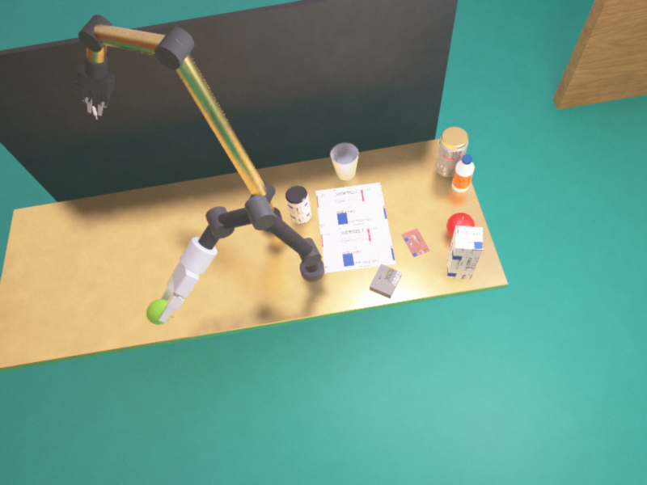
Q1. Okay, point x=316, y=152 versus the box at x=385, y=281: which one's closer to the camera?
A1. box at x=385, y=281

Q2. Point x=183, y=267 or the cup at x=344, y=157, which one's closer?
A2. point x=183, y=267

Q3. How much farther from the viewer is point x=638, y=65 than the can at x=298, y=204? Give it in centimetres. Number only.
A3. 90

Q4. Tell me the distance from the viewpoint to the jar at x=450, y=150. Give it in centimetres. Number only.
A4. 153

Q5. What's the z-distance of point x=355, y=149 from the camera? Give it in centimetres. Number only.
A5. 162

